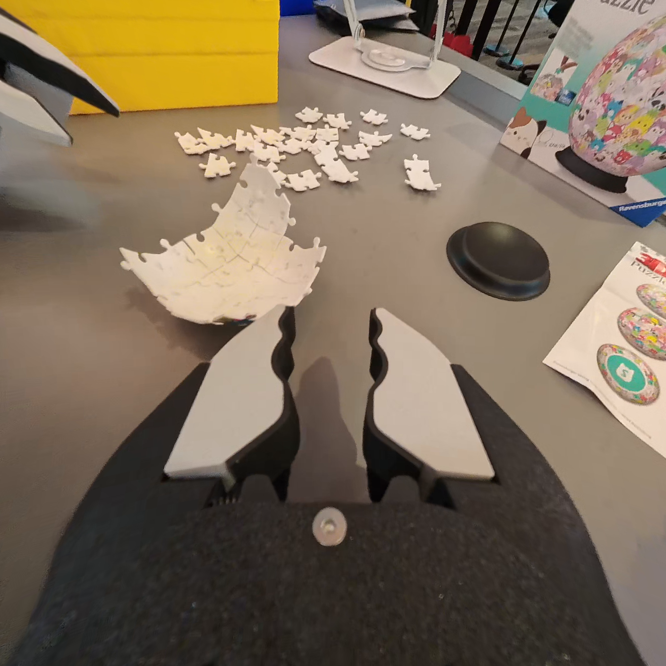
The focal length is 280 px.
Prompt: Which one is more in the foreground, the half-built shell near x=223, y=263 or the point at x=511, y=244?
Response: half-built shell near x=223, y=263

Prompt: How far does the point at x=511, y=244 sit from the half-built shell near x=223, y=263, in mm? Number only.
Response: 241

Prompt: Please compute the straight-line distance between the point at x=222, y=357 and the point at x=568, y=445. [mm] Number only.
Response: 208

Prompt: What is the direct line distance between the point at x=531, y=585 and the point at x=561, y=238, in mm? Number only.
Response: 331

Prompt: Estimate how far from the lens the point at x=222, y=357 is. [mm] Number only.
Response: 94

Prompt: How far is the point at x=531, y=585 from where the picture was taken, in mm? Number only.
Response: 43

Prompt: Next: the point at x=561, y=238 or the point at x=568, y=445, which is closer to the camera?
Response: point at x=568, y=445

